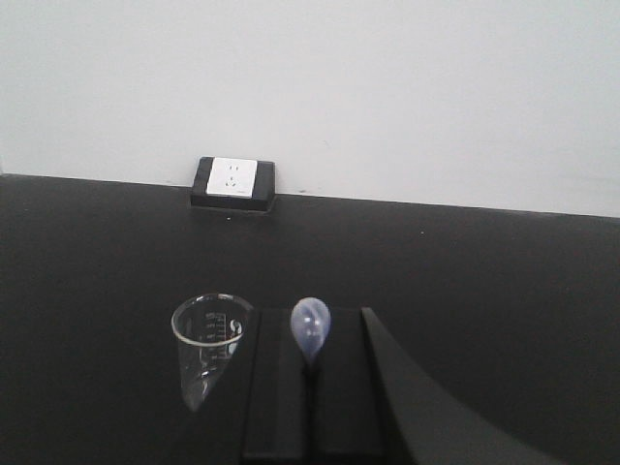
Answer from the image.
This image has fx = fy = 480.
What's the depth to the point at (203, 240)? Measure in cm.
About 76 centimeters.
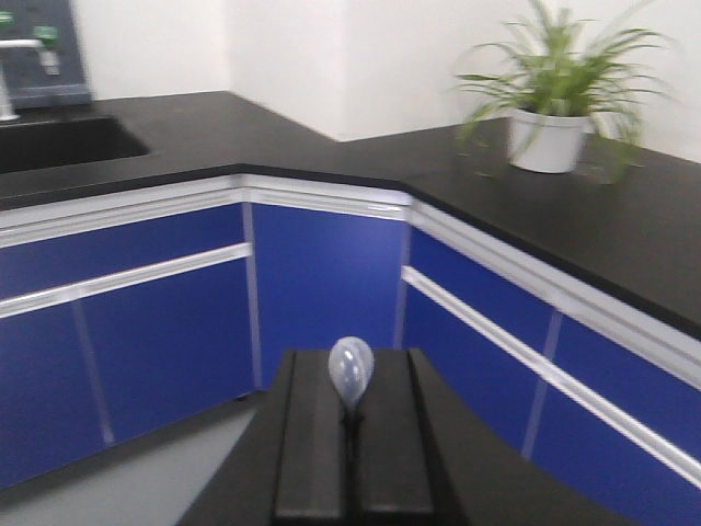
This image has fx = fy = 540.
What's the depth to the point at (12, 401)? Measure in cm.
About 111 centimeters.
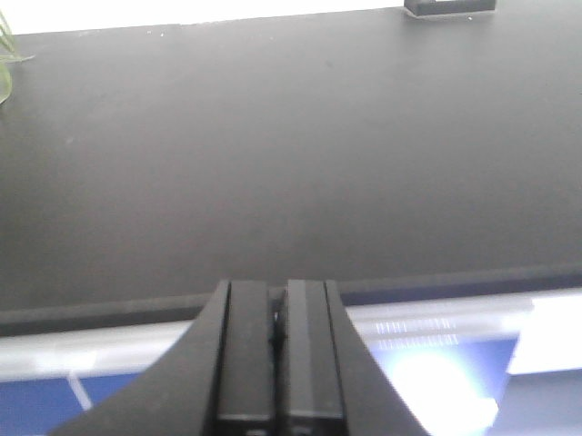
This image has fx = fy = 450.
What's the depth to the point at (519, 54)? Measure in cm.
About 63 centimeters.
